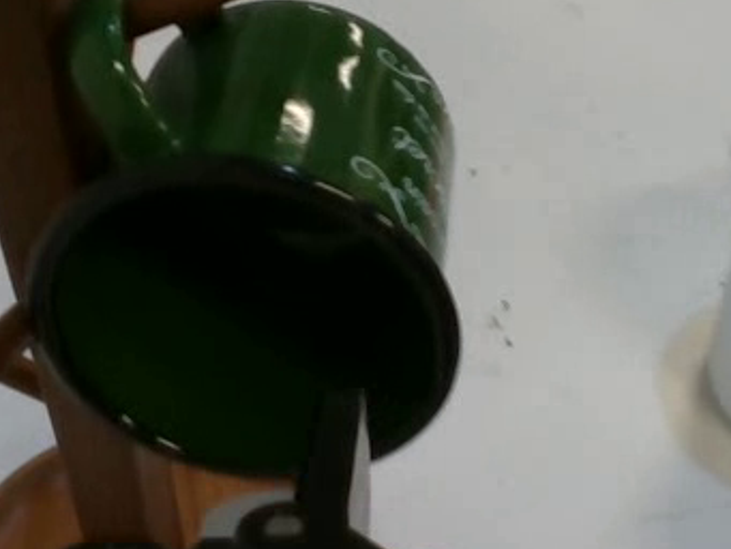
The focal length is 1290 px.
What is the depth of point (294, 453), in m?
0.294
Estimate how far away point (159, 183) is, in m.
0.248
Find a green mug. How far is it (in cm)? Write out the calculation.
Location: (243, 275)
Edges: (220, 468), (293, 0)
Size in pixels = √((293 − 220)² + (468 − 0)²) = 474 px
Real size ≈ 10.8 cm
Depth = focal length × real size / size in pixels = 1290 × 10.8 / 474 = 29.4 cm
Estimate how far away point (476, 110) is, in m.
0.671
